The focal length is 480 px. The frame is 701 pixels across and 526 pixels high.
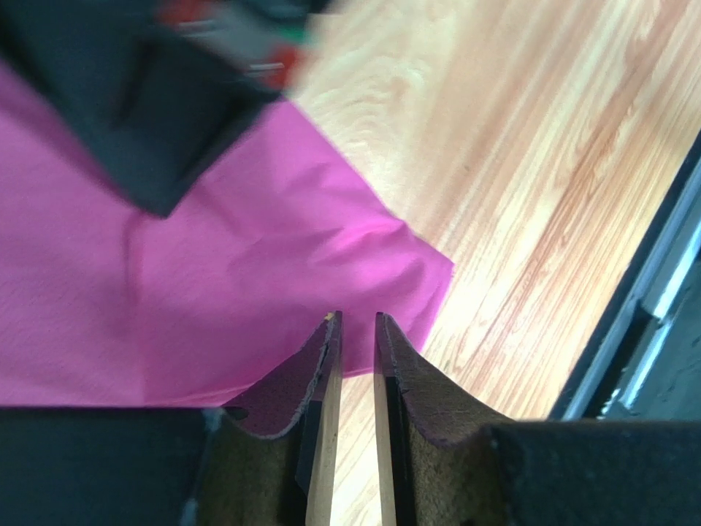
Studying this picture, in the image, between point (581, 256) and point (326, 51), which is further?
point (581, 256)

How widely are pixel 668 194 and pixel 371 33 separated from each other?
0.669ft

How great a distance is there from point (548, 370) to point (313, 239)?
0.510 feet

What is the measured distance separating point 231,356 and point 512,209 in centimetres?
14.0

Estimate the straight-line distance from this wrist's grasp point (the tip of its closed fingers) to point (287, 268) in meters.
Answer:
0.035

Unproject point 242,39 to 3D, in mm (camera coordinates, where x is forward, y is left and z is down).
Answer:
(65, 15, -31)

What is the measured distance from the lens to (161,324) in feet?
0.512

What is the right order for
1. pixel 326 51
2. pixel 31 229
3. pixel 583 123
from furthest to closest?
pixel 583 123, pixel 326 51, pixel 31 229

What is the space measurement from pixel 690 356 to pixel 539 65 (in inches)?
8.55

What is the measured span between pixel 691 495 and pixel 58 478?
41mm

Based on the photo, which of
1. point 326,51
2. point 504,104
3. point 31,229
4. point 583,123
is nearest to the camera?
point 31,229

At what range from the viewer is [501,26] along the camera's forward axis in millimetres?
199

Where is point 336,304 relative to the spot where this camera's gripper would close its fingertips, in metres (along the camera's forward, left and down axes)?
(0.024, 0.007, -0.005)

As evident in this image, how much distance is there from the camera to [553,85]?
0.710 feet

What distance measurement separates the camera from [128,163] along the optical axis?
0.405 feet

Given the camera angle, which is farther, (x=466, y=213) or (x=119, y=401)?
(x=466, y=213)

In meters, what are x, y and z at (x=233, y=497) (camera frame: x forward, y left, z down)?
(0.038, 0.009, 0.019)

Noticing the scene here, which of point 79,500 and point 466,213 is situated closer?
point 79,500

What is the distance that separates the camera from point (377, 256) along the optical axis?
174 mm

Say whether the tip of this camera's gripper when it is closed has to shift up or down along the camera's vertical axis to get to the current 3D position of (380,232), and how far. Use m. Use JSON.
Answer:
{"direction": "up", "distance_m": 0.032}

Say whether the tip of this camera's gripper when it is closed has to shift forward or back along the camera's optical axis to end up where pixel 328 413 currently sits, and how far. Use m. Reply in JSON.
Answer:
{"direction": "back", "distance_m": 0.061}

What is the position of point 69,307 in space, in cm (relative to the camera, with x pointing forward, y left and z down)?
(14.7, 8.6, 1.4)

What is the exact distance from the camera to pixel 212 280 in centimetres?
16.0

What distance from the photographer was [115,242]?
149mm

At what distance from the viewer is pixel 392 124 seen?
0.184 m

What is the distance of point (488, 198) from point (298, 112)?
3.72 inches

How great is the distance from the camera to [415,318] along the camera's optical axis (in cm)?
18.3
